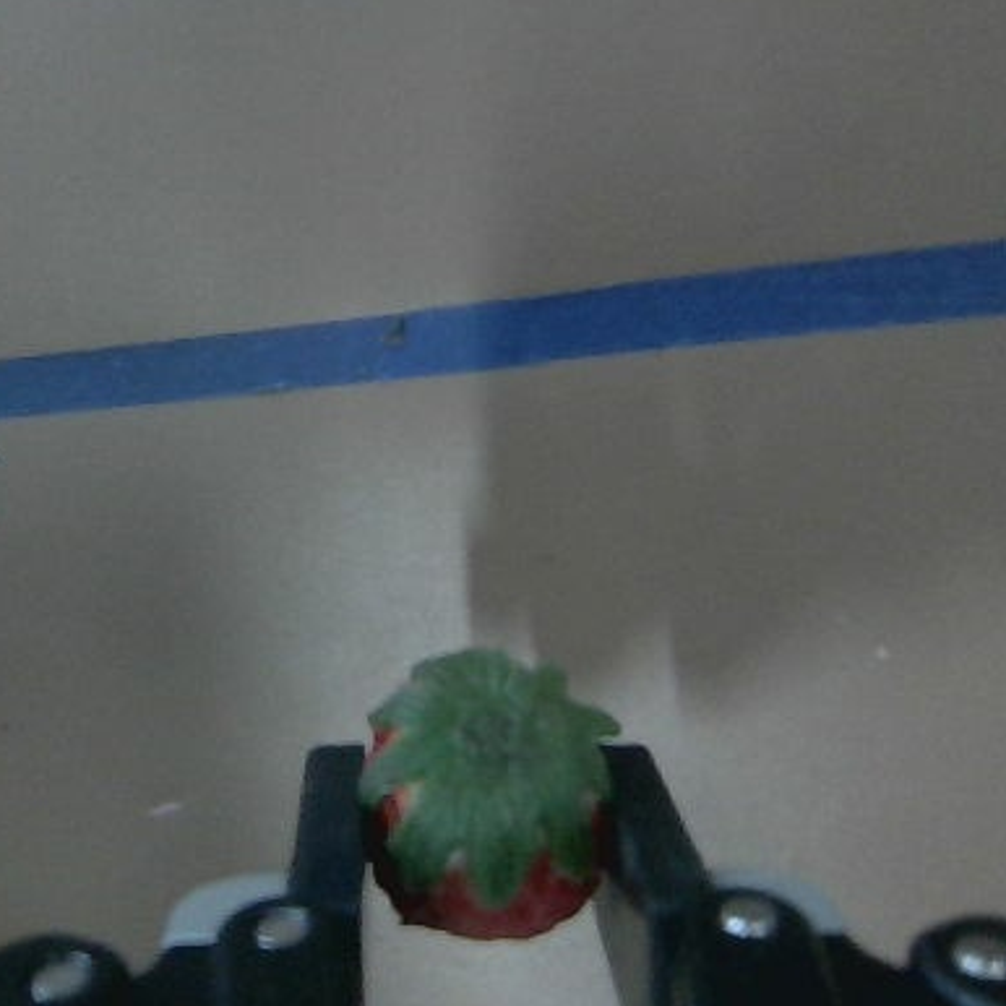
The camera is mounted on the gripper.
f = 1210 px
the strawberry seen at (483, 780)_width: 2.8 centimetres
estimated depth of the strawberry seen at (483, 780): 13.7 centimetres
